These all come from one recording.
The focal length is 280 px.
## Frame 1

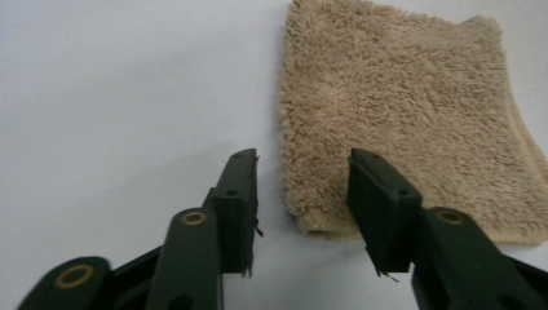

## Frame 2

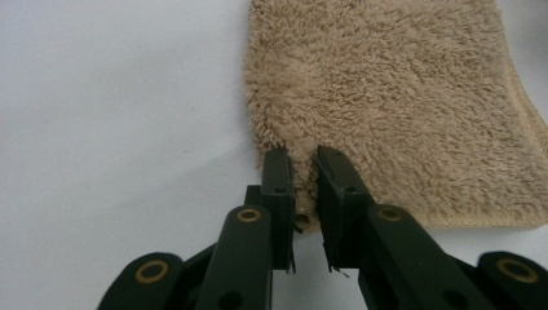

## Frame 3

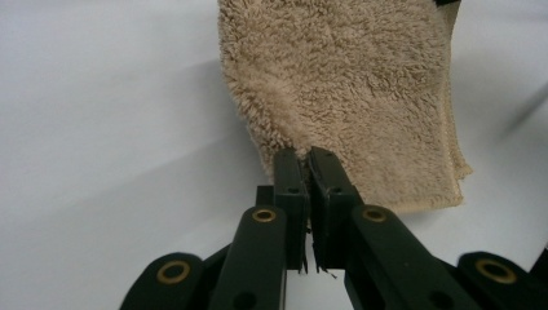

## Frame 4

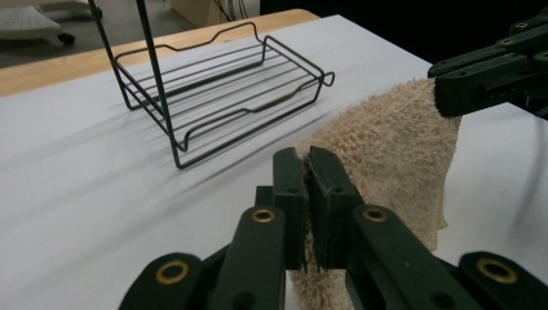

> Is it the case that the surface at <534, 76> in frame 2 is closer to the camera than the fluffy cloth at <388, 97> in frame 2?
no
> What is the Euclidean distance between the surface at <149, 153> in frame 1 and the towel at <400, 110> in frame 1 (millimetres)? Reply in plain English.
The actual distance between the surface at <149, 153> in frame 1 and the towel at <400, 110> in frame 1 is close to 122 millimeters.
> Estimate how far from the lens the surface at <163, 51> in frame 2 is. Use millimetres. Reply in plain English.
The depth of the surface at <163, 51> in frame 2 is 133 millimeters.
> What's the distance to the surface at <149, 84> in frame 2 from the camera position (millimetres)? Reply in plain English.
The camera is separated from the surface at <149, 84> in frame 2 by 126 millimeters.
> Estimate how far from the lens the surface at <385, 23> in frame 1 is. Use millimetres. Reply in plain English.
The range from the camera to the surface at <385, 23> in frame 1 is 162 millimeters.
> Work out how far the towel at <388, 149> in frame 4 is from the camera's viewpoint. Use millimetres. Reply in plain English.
As far as I can tell, the towel at <388, 149> in frame 4 is 131 millimeters from the camera.
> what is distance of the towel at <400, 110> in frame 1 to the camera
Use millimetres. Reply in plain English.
The camera sees the towel at <400, 110> in frame 1 at a depth of 141 millimeters.
